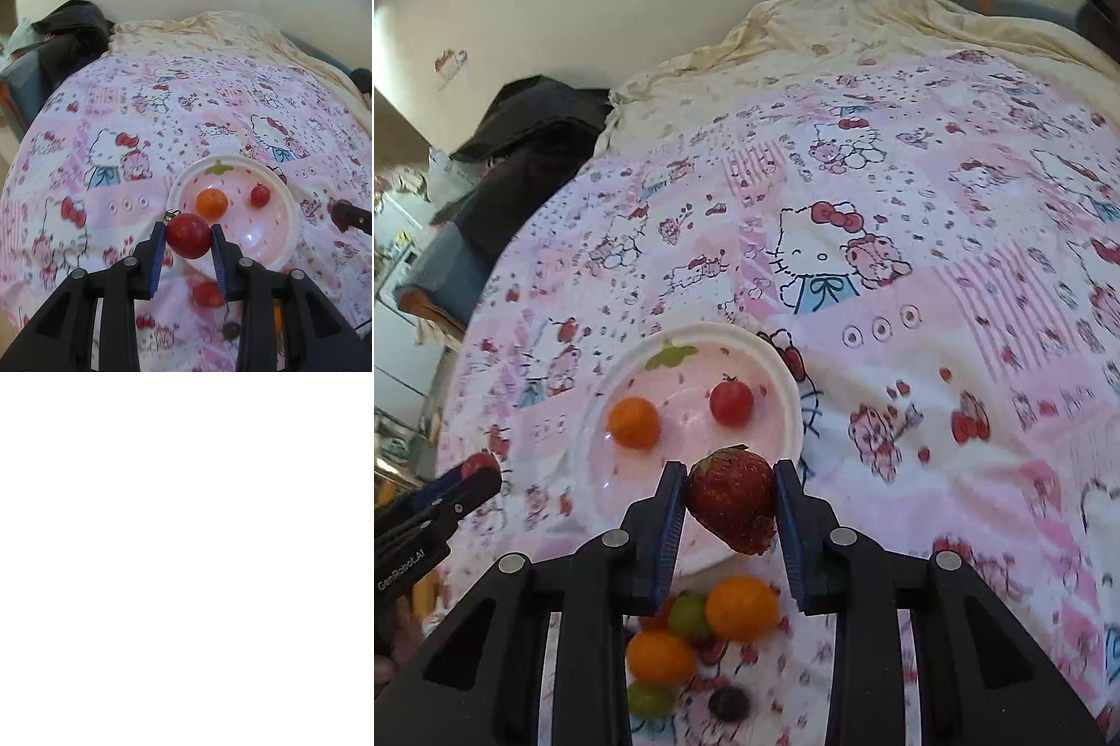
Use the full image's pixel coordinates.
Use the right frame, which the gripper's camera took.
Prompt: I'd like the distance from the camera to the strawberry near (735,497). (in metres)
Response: 0.106 metres or so.

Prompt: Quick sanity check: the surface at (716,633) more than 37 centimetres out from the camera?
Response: no

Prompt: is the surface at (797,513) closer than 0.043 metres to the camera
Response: no

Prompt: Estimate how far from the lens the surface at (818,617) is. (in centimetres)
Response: 16.8 centimetres, roughly.

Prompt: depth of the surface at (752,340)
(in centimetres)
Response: The camera is 26.7 centimetres from the surface at (752,340).

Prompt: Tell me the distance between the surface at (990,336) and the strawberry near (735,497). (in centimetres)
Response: Around 19.2 centimetres.

